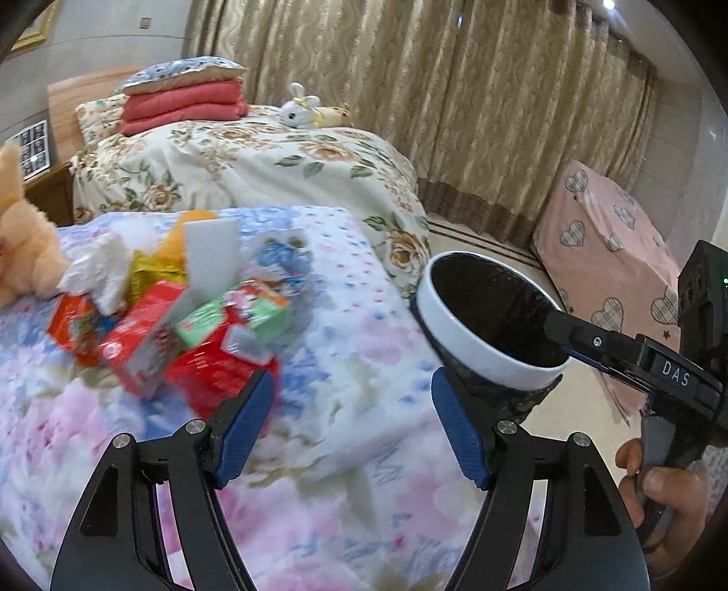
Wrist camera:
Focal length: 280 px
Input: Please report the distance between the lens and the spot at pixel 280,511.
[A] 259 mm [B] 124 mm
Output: B
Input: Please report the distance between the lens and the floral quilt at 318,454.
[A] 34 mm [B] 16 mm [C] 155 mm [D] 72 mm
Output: C
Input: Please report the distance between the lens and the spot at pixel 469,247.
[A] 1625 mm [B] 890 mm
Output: A
